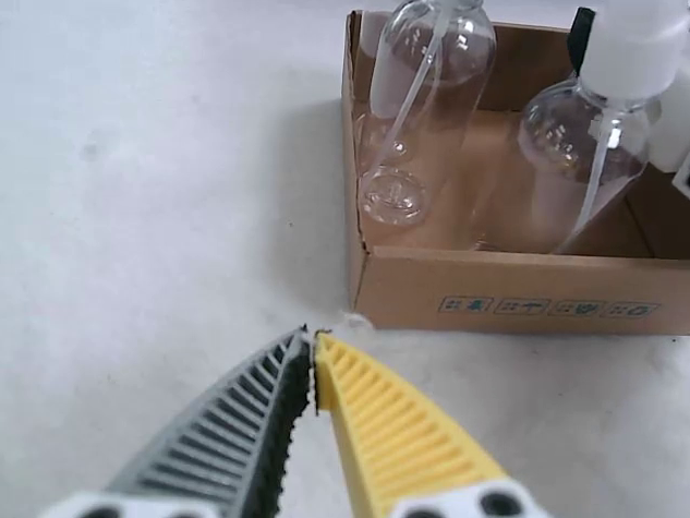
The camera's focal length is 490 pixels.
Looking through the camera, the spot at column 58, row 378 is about 9.1in away.
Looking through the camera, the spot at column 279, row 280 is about 10.7in away.
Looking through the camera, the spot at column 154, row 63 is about 15.0in away.
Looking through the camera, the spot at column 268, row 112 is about 13.9in away.
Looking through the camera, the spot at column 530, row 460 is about 9.2in away.
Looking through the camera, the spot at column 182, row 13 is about 16.7in away.
